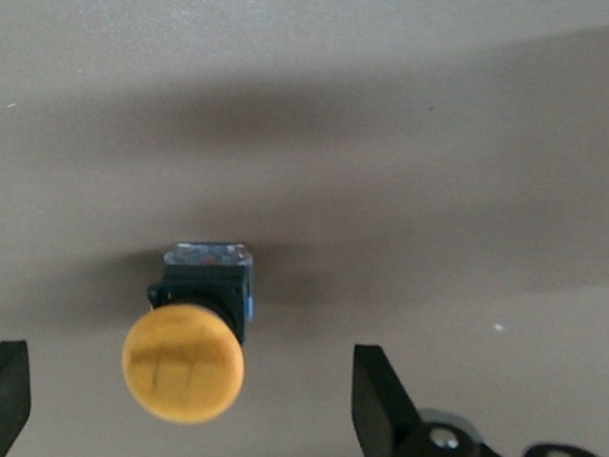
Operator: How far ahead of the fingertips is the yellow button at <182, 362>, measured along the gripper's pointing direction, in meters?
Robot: Estimated 0.007 m.
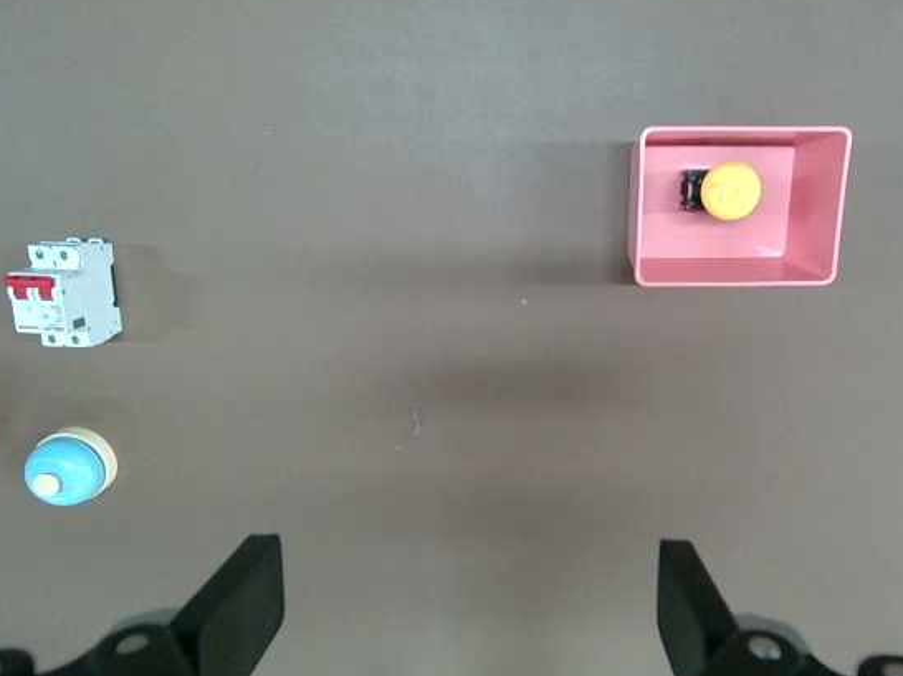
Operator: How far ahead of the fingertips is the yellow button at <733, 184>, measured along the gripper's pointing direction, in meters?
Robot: Estimated 0.274 m.
